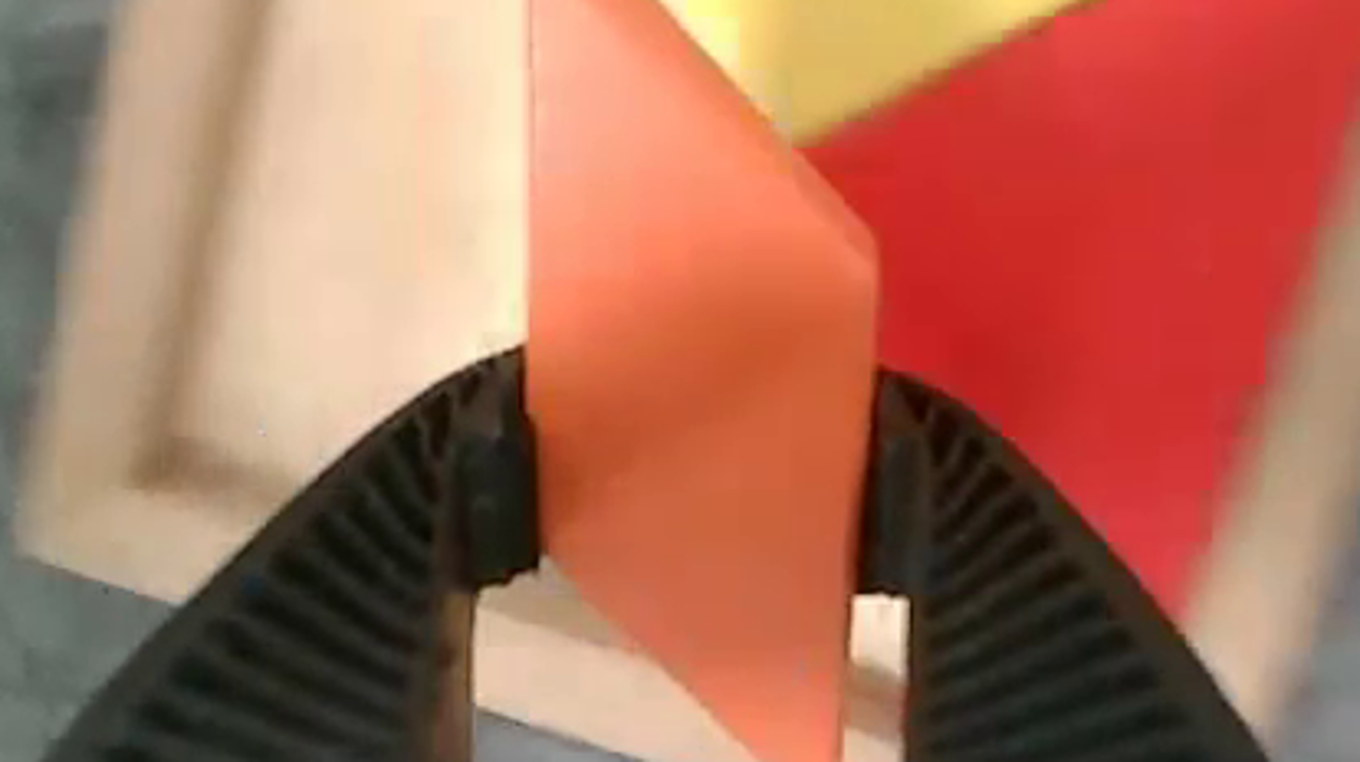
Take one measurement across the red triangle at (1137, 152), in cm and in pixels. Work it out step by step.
Physical size ≈ 3.7 cm
Opposite edges: (937, 82), (1321, 217)
Size in the image = √((1321 - 937)² + (217 - 82)²) = 407 px
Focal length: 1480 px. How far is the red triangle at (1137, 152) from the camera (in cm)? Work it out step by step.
Distance from the camera = focal length × physical size / size in the image = 1480 × 3.7 / 407 = 13.5 cm
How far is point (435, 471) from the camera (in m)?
0.109
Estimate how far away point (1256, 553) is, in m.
0.138
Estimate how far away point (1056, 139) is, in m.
0.136
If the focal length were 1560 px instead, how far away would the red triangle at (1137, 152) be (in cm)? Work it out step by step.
Distance from the camera = focal length × physical size / size in the image = 1560 × 3.7 / 407 = 14.2 cm
